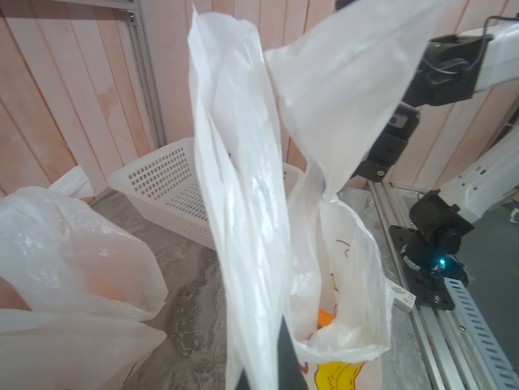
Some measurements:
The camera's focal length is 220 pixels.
Is the plastic bag at (31, 350) to the gripper's left or to its right?
Left.
Need the vertical delta between the gripper's pointing axis and the plastic bag at (31, 350) in end-effector coordinates. Round it. Don't use digits.
Down by three inches.
